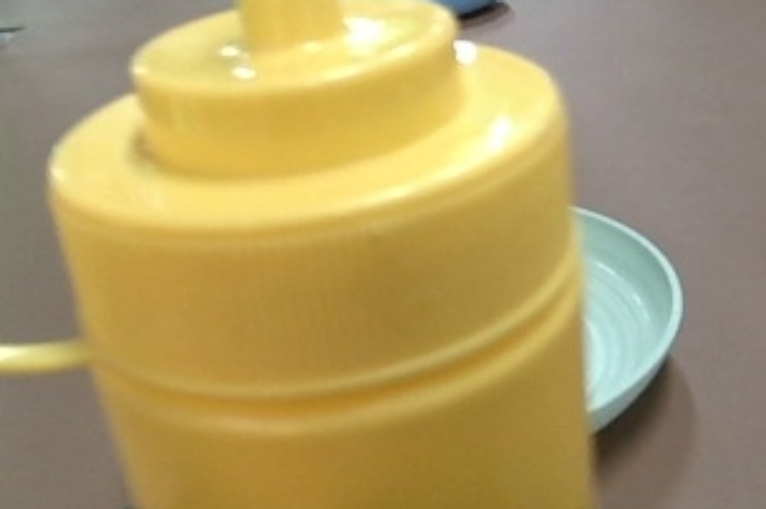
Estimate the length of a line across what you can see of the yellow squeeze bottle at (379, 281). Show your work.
Real span ≈ 5.4 cm
Opposite edges: (81, 313), (577, 260)
Span in pixels = √((577 − 81)² + (313 − 260)²) = 499 px
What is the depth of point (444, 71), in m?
0.101
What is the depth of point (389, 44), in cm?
9.8
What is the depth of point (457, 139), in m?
0.098
